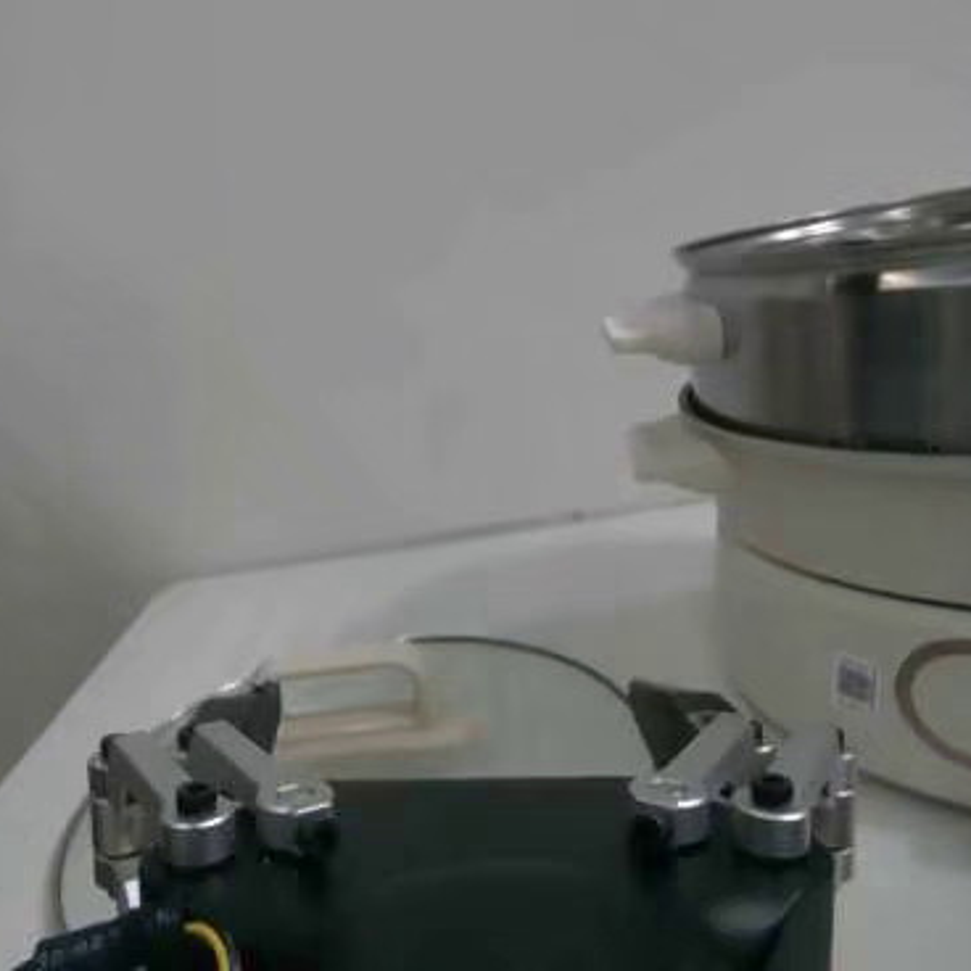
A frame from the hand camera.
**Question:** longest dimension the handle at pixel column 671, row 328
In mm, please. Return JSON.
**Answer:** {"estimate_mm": 50}

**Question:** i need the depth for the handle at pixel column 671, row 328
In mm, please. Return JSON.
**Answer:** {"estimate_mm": 371}

